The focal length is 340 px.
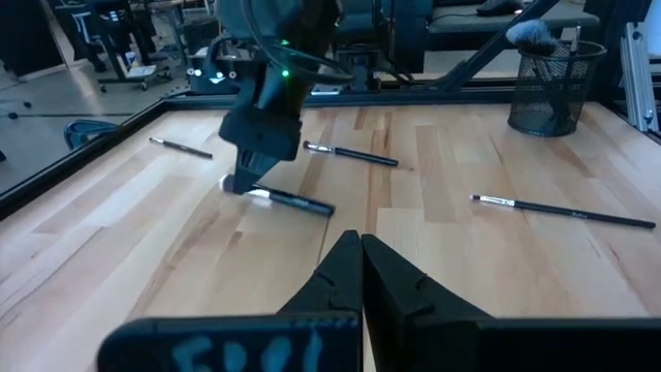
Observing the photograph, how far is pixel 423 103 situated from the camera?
54.5 centimetres

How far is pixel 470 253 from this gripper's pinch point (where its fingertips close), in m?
0.191

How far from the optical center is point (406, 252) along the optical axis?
27.7 cm

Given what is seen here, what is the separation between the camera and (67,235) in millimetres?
333

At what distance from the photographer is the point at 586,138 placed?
1.347ft

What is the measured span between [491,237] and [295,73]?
0.217 m

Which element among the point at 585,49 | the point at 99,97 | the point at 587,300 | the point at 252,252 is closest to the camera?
the point at 587,300

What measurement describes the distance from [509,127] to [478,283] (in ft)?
0.957

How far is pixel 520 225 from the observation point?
0.957 ft

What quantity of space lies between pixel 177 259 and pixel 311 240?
11.8 cm

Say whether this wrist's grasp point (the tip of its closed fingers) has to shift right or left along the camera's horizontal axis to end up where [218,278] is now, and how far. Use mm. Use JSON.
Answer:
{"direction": "left", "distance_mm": 103}

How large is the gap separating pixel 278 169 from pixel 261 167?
72mm

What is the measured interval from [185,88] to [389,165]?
48.2cm

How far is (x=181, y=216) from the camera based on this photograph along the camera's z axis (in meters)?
0.345

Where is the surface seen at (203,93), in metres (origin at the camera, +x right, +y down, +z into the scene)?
(-0.254, -0.187, 0.653)

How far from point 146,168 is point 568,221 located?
1.571 ft

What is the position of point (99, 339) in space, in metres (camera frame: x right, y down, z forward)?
(-0.163, 0.105, 0.230)

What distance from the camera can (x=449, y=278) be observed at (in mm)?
251

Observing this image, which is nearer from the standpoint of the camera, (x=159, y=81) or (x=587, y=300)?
(x=587, y=300)

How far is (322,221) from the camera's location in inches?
12.52

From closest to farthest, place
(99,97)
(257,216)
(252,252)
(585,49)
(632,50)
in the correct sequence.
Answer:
(252,252)
(257,216)
(585,49)
(632,50)
(99,97)

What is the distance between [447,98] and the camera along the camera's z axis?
53.6cm

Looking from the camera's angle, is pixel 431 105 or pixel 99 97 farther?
pixel 99 97

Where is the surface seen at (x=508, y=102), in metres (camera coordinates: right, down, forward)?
(0.275, -0.135, 0.521)

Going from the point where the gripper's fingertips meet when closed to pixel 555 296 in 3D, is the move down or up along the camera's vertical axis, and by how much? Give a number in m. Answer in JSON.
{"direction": "down", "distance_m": 0.055}

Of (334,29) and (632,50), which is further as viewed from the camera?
(632,50)

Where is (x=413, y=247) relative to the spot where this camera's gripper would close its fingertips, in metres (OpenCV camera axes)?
(0.057, 0.030, 0.171)
